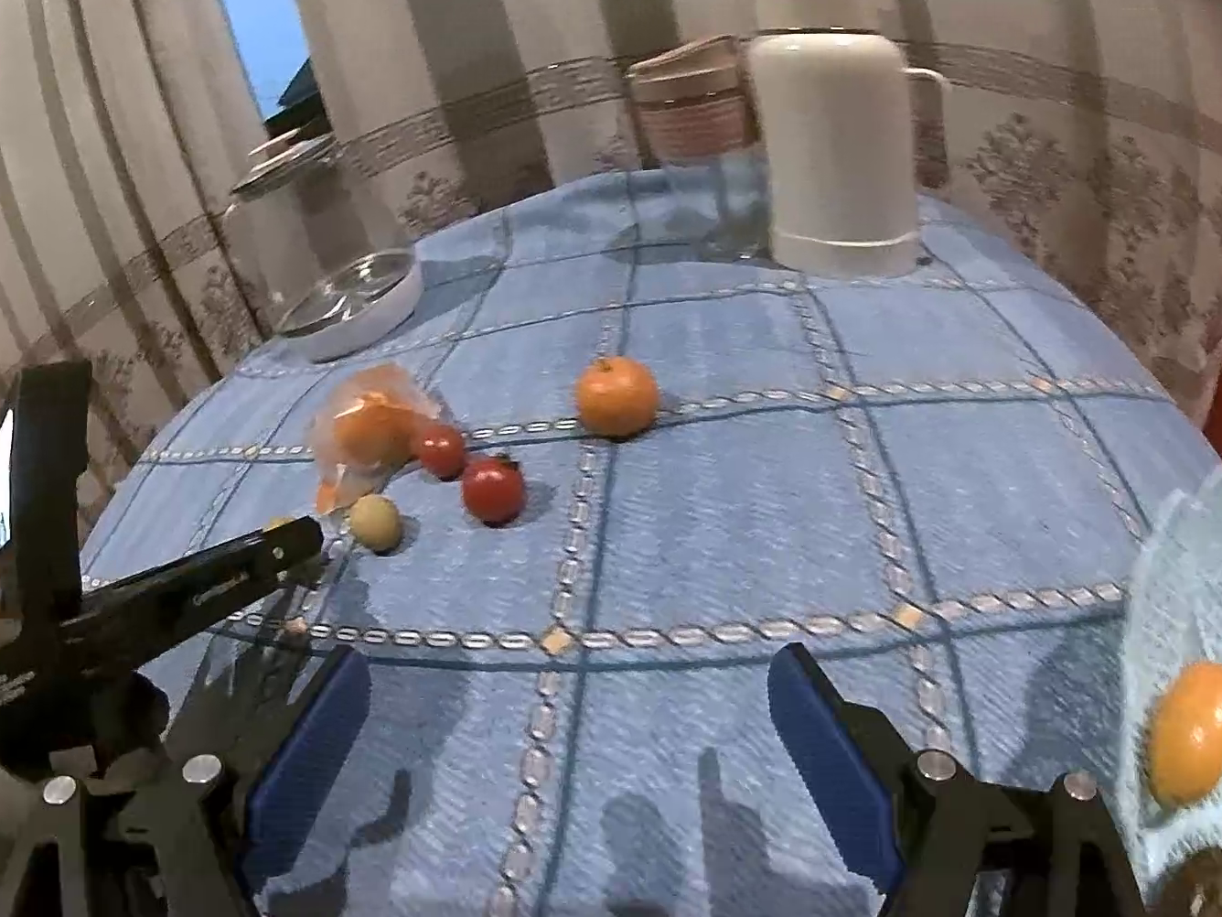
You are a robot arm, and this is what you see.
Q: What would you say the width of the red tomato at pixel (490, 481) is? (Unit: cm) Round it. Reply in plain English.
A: It's about 3 cm across.
